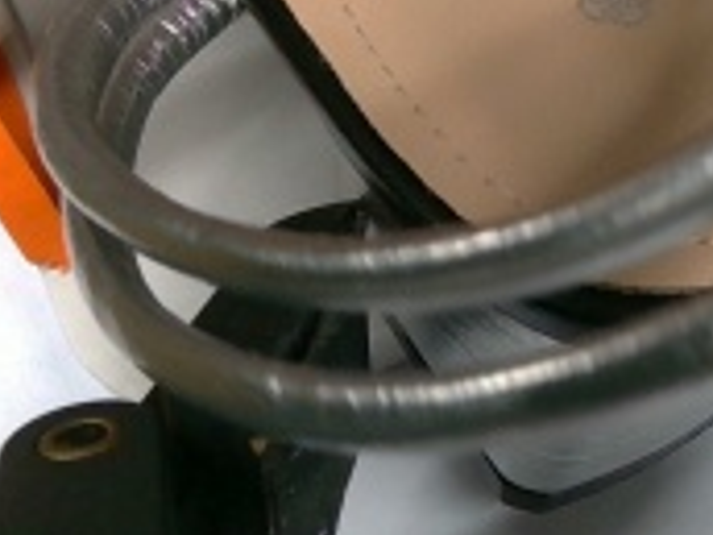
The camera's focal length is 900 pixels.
**Question:** How far back from the lens is the point at (60, 267) (cm)? Digits only.
**Answer:** 13.0

**Question:** which is deeper the point at (673, 512) or the point at (213, 80)
**Answer:** point at (213, 80)

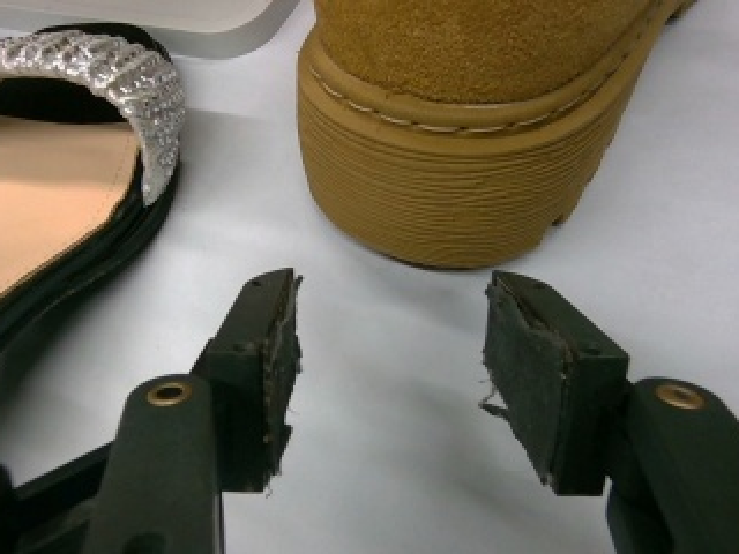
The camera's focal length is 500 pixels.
**Question:** How far back from the lens is the point at (657, 278) (cm)? Digits only.
**Answer:** 13.9

**Question:** which is deeper the point at (502, 24) or the point at (419, 414)
**Answer:** point at (419, 414)

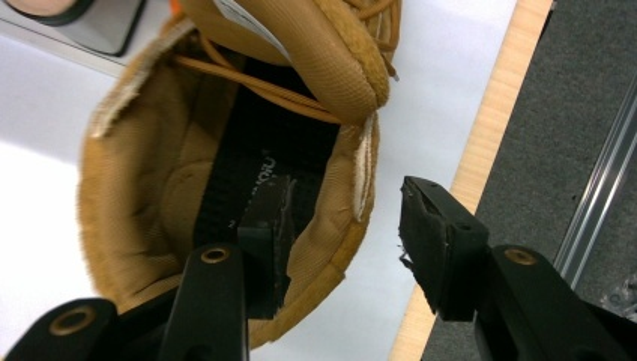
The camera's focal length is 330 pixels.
**Question:** How far back from the lens is the point at (113, 15) (cm)? Digits only.
**Answer:** 21.3

**Question:** which is deeper the point at (501, 74) or the point at (365, 185)
**Answer:** point at (501, 74)

